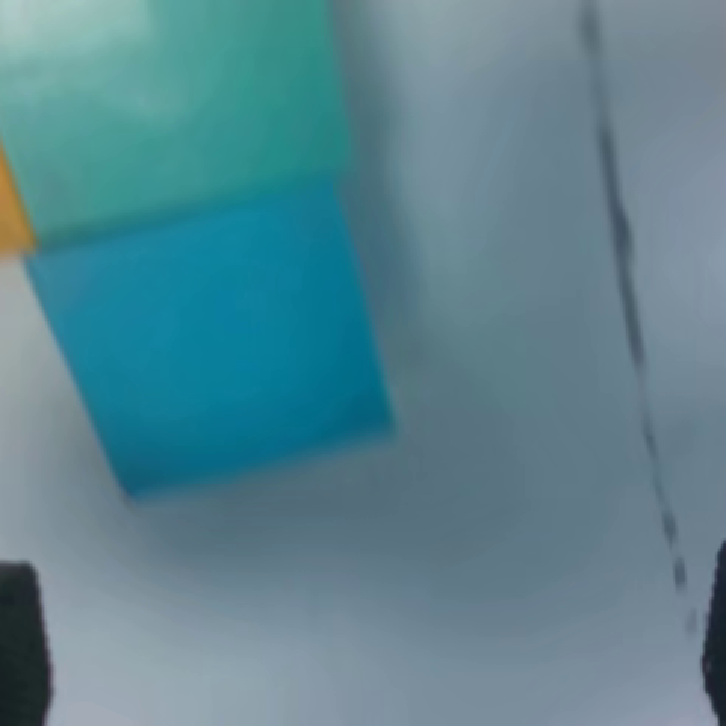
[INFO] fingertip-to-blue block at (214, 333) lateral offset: Left 1.8 centimeters
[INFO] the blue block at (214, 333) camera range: 12.2 centimeters
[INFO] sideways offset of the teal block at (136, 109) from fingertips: Left 2.6 centimeters
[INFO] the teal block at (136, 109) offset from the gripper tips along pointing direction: 1.5 centimeters
